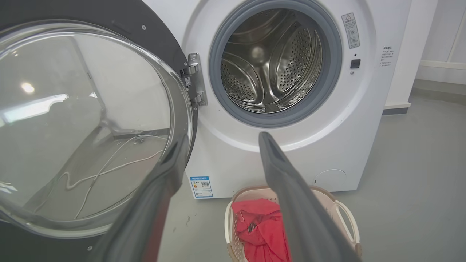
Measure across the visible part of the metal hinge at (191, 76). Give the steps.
Physical size ≈ 13.0 cm
Edges: (188, 55), (197, 105)
Apparent size = sqrt((197 - 188)^2 + (105 - 55)^2) = 51 px
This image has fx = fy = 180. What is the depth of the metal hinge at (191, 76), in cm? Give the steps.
Distance from the camera = focal length * physical size / apparent size = 180 * 13.0 / 51 = 45.9 cm
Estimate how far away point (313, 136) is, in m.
0.543
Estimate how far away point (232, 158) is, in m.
0.578
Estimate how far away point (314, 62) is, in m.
0.478
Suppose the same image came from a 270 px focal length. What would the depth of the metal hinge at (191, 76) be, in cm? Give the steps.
Distance from the camera = focal length * physical size / apparent size = 270 * 13.0 / 51 = 68.8 cm
